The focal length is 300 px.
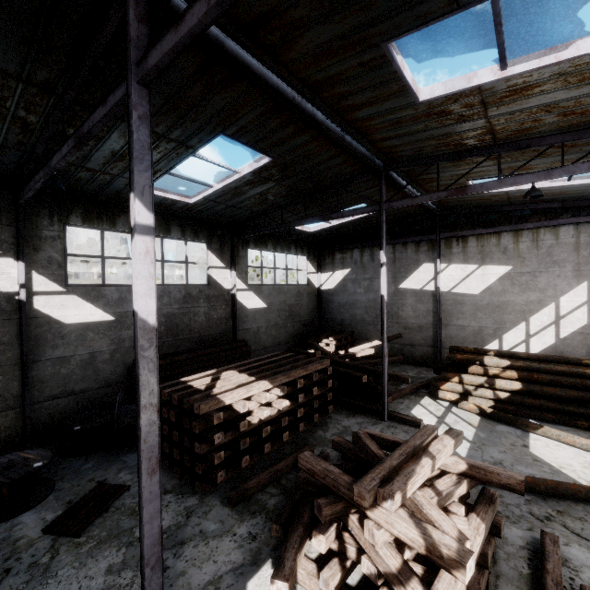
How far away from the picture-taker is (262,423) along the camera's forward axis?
8117mm

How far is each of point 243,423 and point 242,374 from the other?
1.83 meters

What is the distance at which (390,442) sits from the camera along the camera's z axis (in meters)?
5.73

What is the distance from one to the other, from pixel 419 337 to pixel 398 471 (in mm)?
13856

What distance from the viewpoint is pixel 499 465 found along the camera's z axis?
24.7 ft

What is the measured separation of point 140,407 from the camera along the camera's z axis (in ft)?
12.3

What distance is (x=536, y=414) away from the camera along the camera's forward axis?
9.92 metres

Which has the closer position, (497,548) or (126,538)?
(497,548)

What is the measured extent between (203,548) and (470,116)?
34.0ft

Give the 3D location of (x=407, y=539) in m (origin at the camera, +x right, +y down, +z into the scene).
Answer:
(1.37, 2.98, 3.60)

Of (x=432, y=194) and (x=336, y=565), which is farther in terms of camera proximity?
(x=432, y=194)

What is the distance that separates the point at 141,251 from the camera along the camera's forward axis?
3789 millimetres

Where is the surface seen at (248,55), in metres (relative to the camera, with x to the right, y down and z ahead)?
(-0.82, -4.23, 5.22)

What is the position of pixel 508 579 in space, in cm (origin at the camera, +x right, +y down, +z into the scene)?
(333, 444, 461)

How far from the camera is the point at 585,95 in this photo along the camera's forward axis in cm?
573

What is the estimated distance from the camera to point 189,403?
6.89 meters

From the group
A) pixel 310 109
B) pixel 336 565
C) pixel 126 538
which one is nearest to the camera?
pixel 336 565

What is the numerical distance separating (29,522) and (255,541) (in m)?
4.64

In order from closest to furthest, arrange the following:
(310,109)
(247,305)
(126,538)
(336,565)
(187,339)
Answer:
1. (336,565)
2. (126,538)
3. (310,109)
4. (187,339)
5. (247,305)

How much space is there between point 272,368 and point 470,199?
38.7 feet

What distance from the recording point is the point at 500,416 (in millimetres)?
9828

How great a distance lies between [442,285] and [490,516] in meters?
13.0

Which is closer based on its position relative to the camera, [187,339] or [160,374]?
[160,374]
